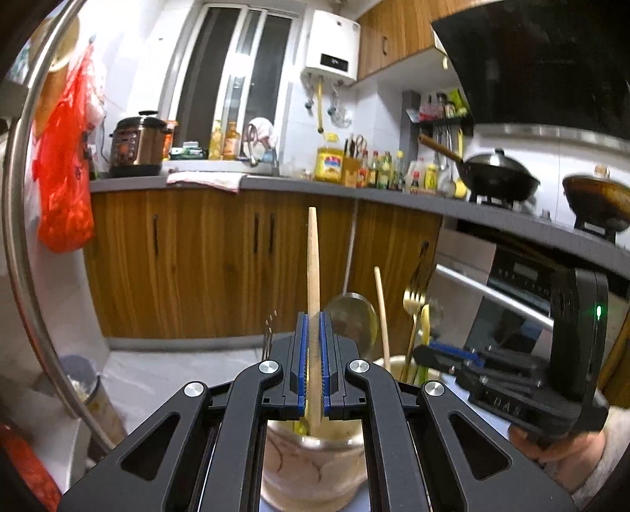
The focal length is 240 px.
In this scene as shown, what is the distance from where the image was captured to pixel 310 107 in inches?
52.75

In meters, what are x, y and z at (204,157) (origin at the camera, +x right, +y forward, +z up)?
(-0.658, 1.241, 0.609)

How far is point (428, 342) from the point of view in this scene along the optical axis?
18.5cm

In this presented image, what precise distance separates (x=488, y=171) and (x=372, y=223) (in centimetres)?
50.1

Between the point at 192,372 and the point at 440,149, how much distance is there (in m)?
1.258

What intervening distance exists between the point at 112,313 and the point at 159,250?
0.395m

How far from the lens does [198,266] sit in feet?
2.856

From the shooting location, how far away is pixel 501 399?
0.087 m

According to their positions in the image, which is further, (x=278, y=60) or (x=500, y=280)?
(x=278, y=60)

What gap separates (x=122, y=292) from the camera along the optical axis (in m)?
0.763

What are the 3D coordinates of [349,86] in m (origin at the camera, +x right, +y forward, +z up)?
(0.231, 1.337, 1.191)

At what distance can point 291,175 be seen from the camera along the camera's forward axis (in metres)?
1.305

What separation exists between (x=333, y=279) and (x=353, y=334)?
981mm

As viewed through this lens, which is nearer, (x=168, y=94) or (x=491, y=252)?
(x=491, y=252)

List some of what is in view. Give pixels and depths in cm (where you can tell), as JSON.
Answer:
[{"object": "wooden stick", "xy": [314, 256]}, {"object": "oven", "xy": [511, 299], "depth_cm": 42.1}, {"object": "bin", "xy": [86, 386]}, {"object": "red bag", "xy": [63, 169]}, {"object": "curved metal rack pole", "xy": [23, 256]}, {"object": "cream ceramic cup", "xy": [310, 457], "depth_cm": 9.4}]

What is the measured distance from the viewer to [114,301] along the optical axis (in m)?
0.756

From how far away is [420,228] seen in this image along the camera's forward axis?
70.9 cm

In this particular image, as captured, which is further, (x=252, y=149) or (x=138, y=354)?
(x=252, y=149)
